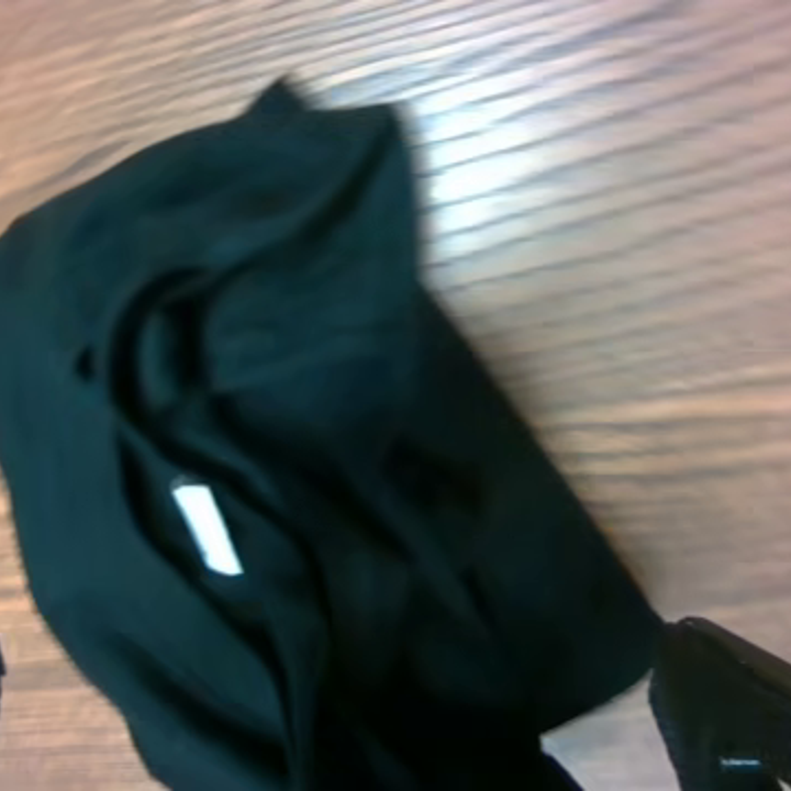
Prompt: Would the smeared black cloth garment located at (203, 337) be right of centre in a horizontally flipped copy of this image?
Response: yes

Prompt: When adding a border on one side to centre the smeared black cloth garment located at (203, 337), which side gets the border, left or right?
Response: left

